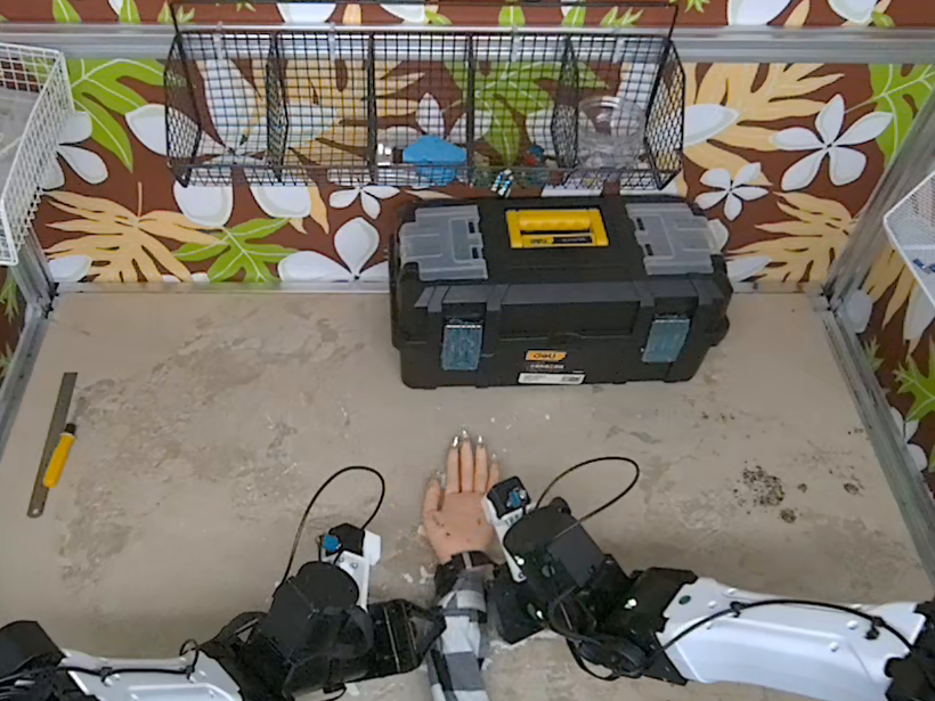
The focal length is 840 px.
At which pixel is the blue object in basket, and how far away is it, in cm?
(428, 154), 96.1 cm
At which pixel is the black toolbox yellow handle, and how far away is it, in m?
(485, 290), 0.985 m
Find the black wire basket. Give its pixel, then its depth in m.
(375, 94), 0.993 m
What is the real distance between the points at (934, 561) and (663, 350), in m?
0.400
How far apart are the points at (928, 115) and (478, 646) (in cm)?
84.3
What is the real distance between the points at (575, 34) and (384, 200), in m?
0.339
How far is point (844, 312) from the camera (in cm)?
127.4
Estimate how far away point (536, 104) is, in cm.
99.7
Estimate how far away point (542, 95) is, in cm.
98.8
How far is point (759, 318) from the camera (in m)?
1.241
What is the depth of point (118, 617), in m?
0.910
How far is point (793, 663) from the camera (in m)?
0.538
